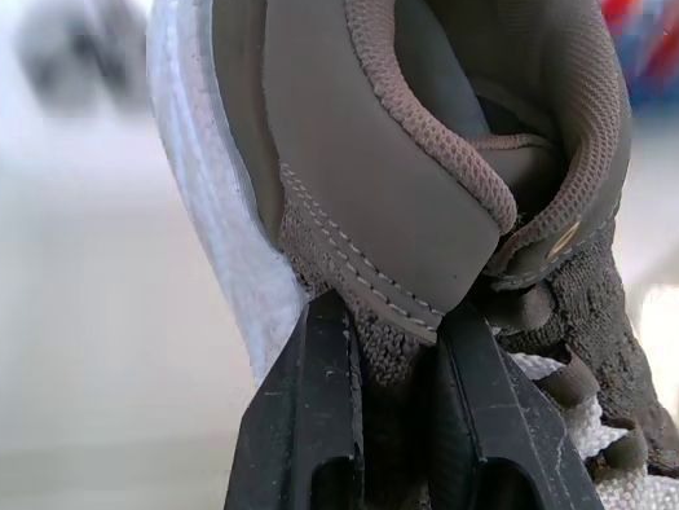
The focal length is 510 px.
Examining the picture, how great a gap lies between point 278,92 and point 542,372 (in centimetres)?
6.3

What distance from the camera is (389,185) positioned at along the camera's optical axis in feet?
0.22

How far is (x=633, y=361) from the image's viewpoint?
9.6cm

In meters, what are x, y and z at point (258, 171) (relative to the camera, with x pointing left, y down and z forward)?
(0.015, -0.016, 0.096)

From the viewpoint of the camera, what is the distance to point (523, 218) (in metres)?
0.08

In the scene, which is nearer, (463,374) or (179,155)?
(463,374)

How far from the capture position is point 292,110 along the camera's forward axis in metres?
0.08

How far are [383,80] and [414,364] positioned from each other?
0.132ft

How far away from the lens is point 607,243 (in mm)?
91

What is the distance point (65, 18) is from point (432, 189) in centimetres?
41.5

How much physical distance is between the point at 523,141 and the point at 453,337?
35mm

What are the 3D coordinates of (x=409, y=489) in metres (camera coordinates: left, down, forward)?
(-0.011, 0.036, 0.077)

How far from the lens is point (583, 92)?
3.29 inches

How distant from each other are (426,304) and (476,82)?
51 mm

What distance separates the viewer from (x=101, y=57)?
0.36 metres

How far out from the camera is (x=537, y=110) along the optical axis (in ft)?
0.30

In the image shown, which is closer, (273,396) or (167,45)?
(273,396)

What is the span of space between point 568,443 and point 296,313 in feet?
0.17

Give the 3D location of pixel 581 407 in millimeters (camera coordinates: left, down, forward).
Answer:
(-41, 26, 86)

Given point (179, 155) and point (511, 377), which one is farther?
point (179, 155)

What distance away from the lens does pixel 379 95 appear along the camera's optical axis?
6.8cm
